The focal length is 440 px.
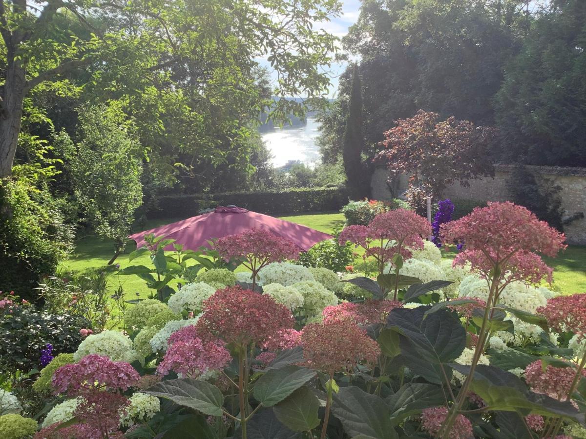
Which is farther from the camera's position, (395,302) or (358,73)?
(358,73)

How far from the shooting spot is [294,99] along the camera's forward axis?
397 inches

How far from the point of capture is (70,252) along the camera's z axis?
1035 centimetres

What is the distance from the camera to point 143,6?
33.3 ft

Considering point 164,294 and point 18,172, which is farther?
point 18,172

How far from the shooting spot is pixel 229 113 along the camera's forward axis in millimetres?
10430

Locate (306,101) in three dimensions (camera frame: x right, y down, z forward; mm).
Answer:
(317, -2695, 9906)

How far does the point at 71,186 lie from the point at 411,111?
17890mm

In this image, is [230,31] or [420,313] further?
[230,31]

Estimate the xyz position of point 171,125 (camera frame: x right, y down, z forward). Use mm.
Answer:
(-2936, -2274, 10531)

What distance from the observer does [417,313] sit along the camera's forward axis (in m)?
1.22

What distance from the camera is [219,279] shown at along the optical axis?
2600 mm

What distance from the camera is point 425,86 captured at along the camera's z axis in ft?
75.0

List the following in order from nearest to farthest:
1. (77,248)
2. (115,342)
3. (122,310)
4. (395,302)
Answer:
(395,302), (115,342), (122,310), (77,248)

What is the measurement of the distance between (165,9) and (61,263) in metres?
5.87

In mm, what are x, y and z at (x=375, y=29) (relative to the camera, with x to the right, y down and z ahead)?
(5164, -11867, 27156)

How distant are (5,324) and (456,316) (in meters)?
5.13

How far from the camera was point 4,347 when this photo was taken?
434cm

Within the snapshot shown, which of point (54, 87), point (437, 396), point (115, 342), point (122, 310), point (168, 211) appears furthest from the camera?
point (168, 211)

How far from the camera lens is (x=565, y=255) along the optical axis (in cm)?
1276

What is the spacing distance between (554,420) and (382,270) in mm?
645

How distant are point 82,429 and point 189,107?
33.0 ft

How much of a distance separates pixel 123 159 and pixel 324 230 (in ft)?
31.5
